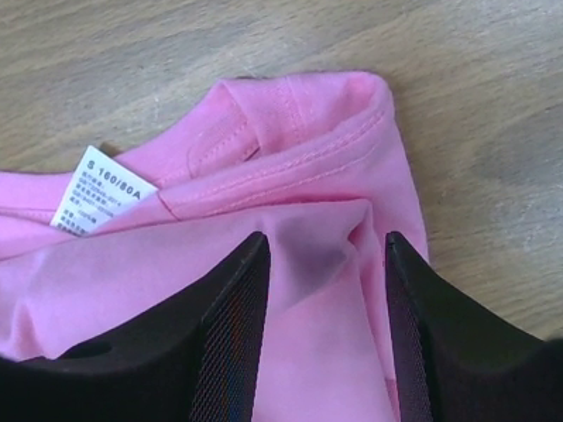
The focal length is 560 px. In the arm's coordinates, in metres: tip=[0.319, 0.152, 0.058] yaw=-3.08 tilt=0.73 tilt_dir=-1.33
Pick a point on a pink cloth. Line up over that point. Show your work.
Pink cloth: pixel (294, 157)
Spot straight below the gripper: (340, 223)
Gap right in the image ≈ -0.014 m
Gap up in the image ≈ 0.021 m
Image right, in the arm's axes = (cos(yaw), sin(yaw)) = (cos(-3.08), sin(-3.08)) = (-0.998, -0.062)
Image up, in the arm's axes = (-sin(yaw), cos(yaw)) = (0.062, -0.998)
Move = gap right × image right + gap up × image up = -0.014 × (-0.998, -0.062) + 0.021 × (0.062, -0.998) = (0.015, -0.020) m
New position = tip + move = (0.319, 0.152) + (0.015, -0.020) = (0.334, 0.132) m
Length of the move = √(0.015² + (-0.020)²) = 0.025 m
Lined up to begin with (within 0.02 m)? 0.025 ≥ 0.02, so no
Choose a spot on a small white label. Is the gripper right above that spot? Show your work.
Small white label: pixel (103, 191)
Spot straight below the gripper: (340, 223)
Gap right in the image ≈ -0.087 m
Gap up in the image ≈ 0.007 m
Image right, in the arm's axes = (cos(yaw), sin(yaw)) = (cos(-3.08), sin(-3.08)) = (-0.998, -0.062)
Image up, in the arm's axes = (-sin(yaw), cos(yaw)) = (0.062, -0.998)
Move = gap right × image right + gap up × image up = -0.087 × (-0.998, -0.062) + 0.007 × (0.062, -0.998) = (0.087, -0.002) m
New position = tip + move = (0.319, 0.152) + (0.087, -0.002) = (0.406, 0.150) m
Length of the move = √(0.087² + (-0.002)²) = 0.087 m
Lined up (within 0.02 m)? 0.087 ≥ 0.02, so no
